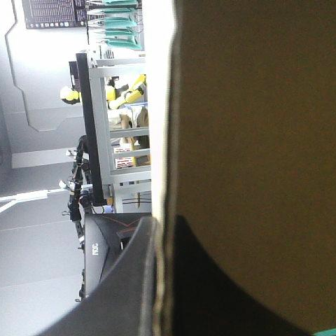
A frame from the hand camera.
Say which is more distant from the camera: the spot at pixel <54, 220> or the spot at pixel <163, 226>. the spot at pixel <54, 220>
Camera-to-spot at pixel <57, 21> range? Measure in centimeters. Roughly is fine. 444 centimetres
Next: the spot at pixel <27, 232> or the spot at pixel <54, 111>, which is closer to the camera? the spot at pixel <27, 232>
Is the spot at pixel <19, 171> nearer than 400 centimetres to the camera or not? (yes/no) no
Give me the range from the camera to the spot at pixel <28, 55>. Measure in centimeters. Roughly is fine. 456 centimetres
